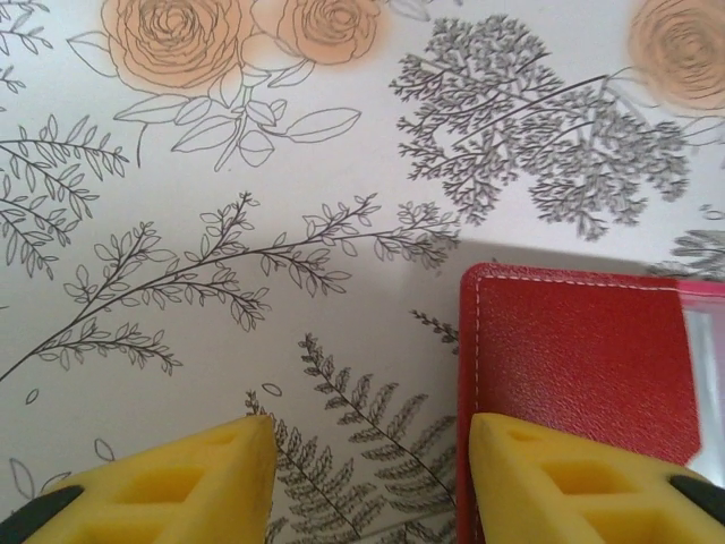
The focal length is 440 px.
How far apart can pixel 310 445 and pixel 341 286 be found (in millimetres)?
41

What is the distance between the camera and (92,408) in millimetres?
107

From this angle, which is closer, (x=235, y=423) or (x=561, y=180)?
(x=235, y=423)

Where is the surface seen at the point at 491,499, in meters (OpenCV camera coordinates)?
(0.023, 0.041, 0.080)

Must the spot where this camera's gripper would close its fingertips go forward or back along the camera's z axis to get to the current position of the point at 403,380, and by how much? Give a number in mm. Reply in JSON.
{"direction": "forward", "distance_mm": 19}

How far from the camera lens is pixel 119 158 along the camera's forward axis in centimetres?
11.4

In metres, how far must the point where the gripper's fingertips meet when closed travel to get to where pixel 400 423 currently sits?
0.020

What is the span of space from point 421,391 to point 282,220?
57 millimetres

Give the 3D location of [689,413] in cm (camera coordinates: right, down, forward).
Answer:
(7.9, 3.4, 10.7)

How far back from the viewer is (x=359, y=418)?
11.1 cm

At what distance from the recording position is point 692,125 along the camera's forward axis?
0.125 metres

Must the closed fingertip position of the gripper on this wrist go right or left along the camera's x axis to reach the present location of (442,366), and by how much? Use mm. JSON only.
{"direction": "right", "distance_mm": 18}

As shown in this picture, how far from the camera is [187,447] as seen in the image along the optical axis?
2.98 inches

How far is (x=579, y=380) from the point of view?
4.22 inches

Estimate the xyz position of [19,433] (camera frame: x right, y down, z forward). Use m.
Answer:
(-0.084, 0.039, 0.106)

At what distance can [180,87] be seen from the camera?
117 millimetres

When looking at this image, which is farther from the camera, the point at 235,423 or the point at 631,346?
the point at 631,346

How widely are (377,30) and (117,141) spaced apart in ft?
0.251

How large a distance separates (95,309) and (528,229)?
4.49 inches

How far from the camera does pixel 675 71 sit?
0.415 ft

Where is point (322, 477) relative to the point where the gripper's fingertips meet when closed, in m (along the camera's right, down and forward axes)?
(-0.013, 0.017, 0.015)

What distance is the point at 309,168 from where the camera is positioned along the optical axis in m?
0.117

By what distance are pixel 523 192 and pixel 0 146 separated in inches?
5.43

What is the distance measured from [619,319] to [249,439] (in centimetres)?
9.2
